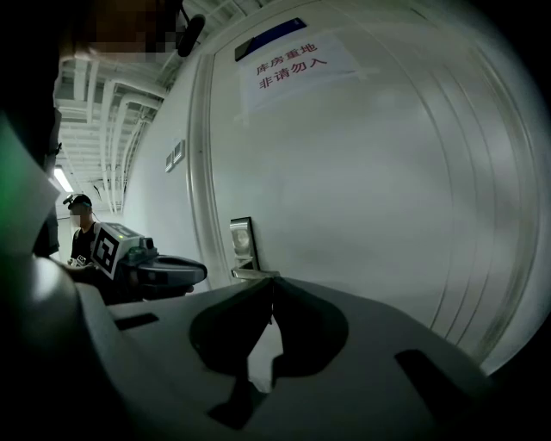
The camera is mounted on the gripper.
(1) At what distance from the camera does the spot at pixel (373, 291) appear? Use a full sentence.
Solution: From where the picture was taken, the spot at pixel (373, 291) is about 20.5 cm away.
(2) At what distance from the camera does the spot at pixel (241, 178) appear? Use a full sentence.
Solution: From where the picture was taken, the spot at pixel (241, 178) is about 32.9 cm away.
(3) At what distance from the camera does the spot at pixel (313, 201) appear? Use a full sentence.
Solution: From where the picture was taken, the spot at pixel (313, 201) is about 25.1 cm away.
